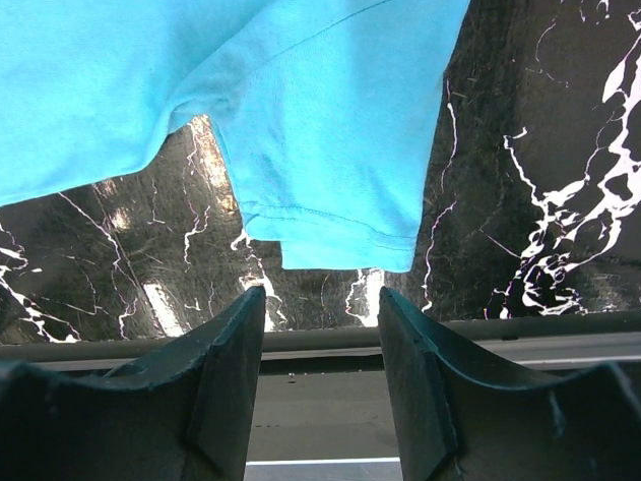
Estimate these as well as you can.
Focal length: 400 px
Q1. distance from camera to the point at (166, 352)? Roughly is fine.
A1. ~87 millimetres.

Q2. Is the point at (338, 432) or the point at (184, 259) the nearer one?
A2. The point at (184, 259).

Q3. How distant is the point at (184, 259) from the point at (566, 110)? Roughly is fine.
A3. ~208 millimetres.

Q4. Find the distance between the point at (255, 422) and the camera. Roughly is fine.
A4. ~319 millimetres.

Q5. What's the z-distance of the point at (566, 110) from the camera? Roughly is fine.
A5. ~175 millimetres.

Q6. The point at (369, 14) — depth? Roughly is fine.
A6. ~148 millimetres.

